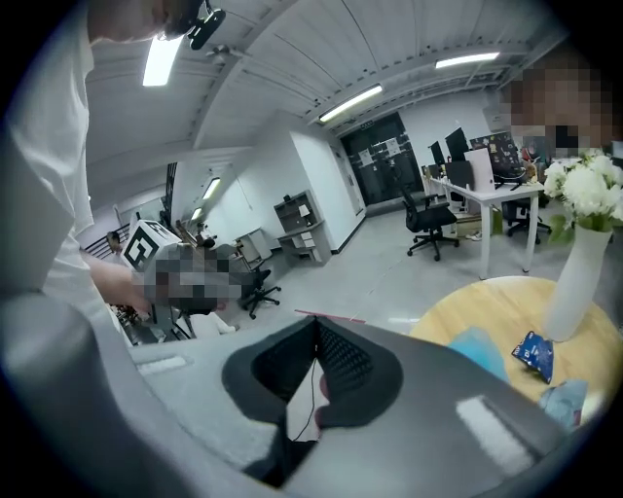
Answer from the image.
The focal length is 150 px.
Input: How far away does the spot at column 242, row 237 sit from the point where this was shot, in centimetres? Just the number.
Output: 353.2
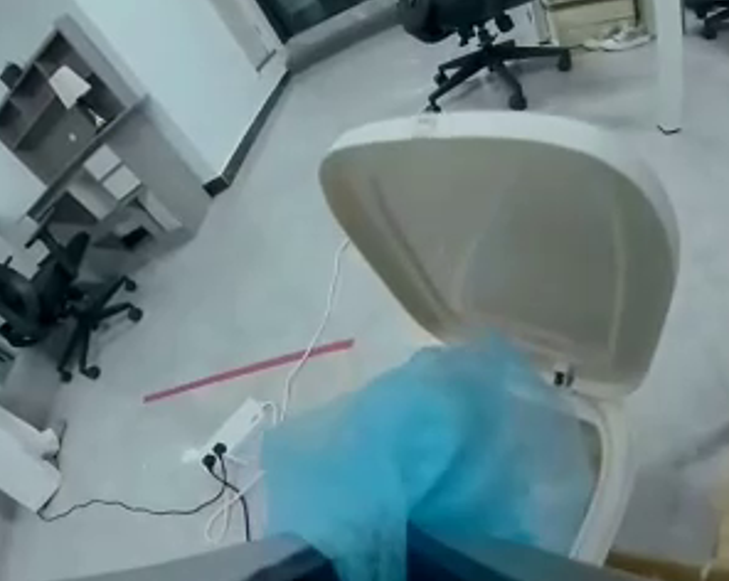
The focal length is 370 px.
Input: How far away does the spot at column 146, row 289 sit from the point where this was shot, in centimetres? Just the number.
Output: 184.7
